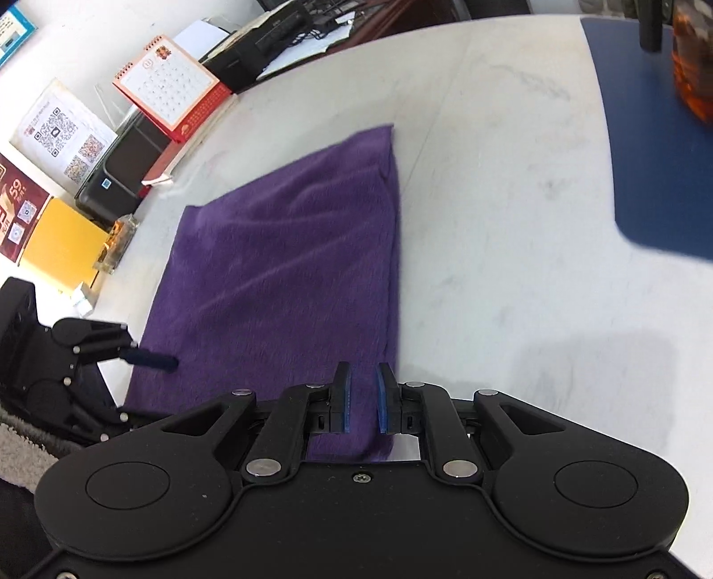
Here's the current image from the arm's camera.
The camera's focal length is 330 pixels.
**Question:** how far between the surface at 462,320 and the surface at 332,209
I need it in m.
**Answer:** 0.147 m

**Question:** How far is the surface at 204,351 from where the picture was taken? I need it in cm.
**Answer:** 27.0 cm

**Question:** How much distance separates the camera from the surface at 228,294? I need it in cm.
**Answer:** 28.5 cm

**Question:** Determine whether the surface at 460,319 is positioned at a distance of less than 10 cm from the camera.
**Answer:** no

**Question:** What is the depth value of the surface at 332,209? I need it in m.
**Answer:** 0.270 m

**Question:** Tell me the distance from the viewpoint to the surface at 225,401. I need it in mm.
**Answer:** 79 mm

